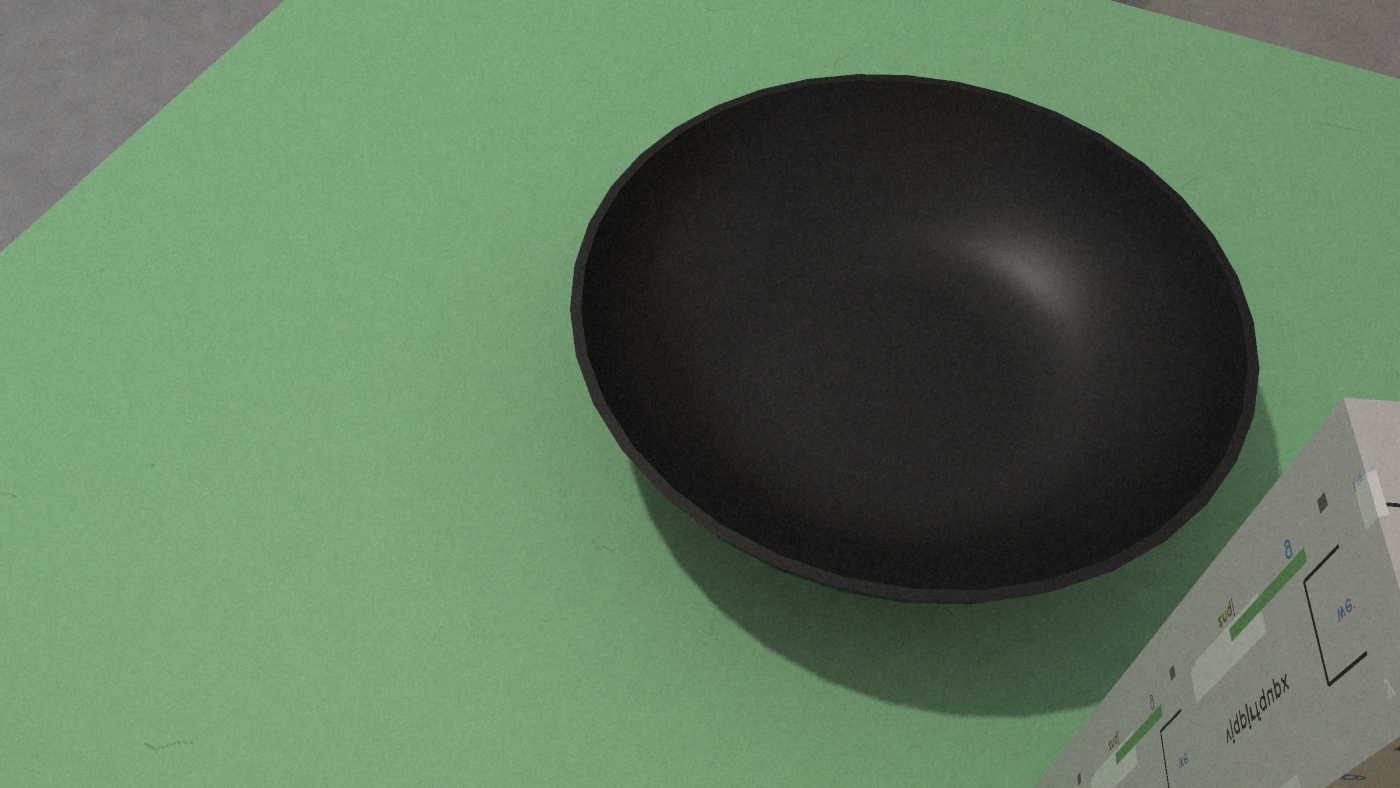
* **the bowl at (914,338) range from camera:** 0.36 m
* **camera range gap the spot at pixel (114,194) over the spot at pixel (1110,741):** 0.18 m
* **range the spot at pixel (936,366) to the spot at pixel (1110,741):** 0.15 m
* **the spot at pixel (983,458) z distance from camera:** 0.33 m
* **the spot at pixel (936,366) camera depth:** 0.35 m
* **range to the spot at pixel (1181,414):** 0.32 m
